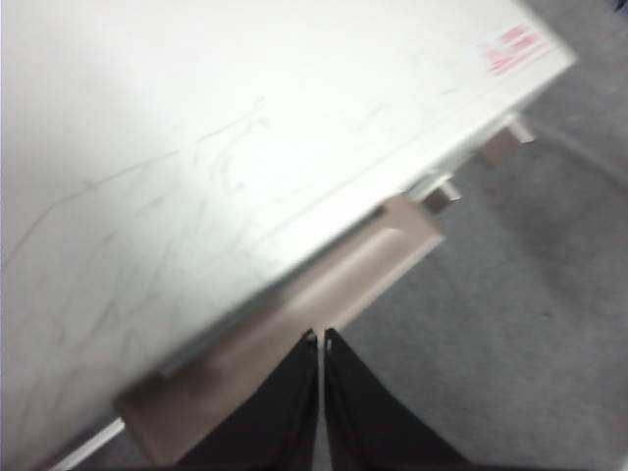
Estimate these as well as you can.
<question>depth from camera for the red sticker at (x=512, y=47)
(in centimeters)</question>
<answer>23.7</answer>
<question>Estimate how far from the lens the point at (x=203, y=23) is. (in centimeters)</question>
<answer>18.5</answer>
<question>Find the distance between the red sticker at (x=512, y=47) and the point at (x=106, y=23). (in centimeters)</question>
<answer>19.5</answer>
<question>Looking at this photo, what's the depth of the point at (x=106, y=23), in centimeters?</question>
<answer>17.1</answer>
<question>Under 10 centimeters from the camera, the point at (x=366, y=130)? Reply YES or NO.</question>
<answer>NO</answer>
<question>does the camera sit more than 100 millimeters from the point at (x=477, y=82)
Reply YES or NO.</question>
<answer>YES</answer>
